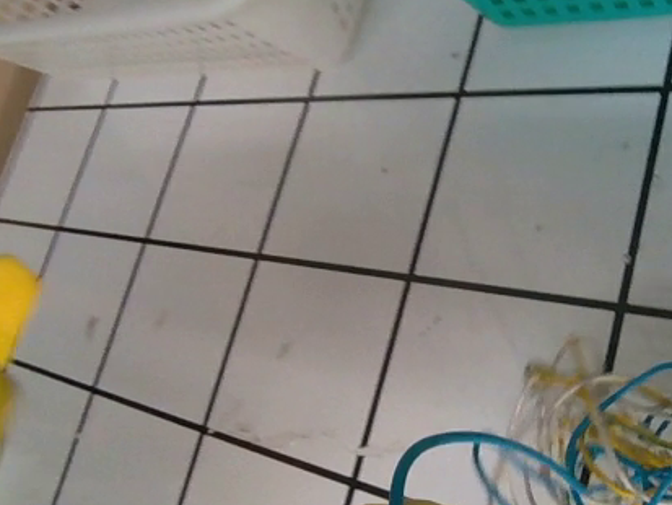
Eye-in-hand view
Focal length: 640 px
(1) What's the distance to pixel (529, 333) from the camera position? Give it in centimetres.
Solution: The estimated depth of pixel (529, 333) from the camera is 26.9cm.
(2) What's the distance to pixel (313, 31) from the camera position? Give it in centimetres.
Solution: The estimated depth of pixel (313, 31) from the camera is 35.0cm.
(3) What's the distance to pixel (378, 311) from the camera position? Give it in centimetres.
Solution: The estimated depth of pixel (378, 311) from the camera is 31.4cm.
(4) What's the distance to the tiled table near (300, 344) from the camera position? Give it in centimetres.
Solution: The estimated depth of the tiled table near (300, 344) from the camera is 33.3cm.
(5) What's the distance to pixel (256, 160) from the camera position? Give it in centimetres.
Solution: The estimated depth of pixel (256, 160) from the camera is 39.9cm.
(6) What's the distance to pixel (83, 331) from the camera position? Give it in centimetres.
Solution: The estimated depth of pixel (83, 331) from the camera is 43.2cm.
